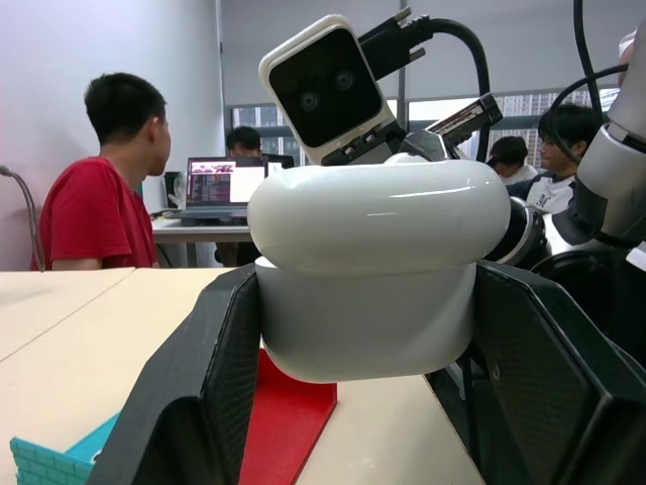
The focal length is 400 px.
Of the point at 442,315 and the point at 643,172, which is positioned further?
the point at 643,172

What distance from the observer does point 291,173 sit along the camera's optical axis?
0.268 ft

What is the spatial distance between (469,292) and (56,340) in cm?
54.2

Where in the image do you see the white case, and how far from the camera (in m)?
(373, 273), 0.083 m

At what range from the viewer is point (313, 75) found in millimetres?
179

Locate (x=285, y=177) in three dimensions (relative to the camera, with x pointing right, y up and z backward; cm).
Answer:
(-0.7, 1.4, -8.1)

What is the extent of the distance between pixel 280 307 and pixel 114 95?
112.3 cm

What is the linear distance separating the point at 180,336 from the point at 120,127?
1132 mm

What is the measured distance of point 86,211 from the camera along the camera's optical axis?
0.96 meters

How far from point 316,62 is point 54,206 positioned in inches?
40.73

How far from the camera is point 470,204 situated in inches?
3.03

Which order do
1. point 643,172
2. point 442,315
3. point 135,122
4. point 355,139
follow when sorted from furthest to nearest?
point 135,122 > point 643,172 > point 355,139 > point 442,315

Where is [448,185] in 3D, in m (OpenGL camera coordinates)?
(0.025, 0.012, -0.078)

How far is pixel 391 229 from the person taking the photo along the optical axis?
7.6cm

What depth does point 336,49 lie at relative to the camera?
176 mm

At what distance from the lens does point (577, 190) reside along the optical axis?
31.8 centimetres

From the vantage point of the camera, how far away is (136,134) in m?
1.05

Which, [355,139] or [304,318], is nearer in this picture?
[304,318]
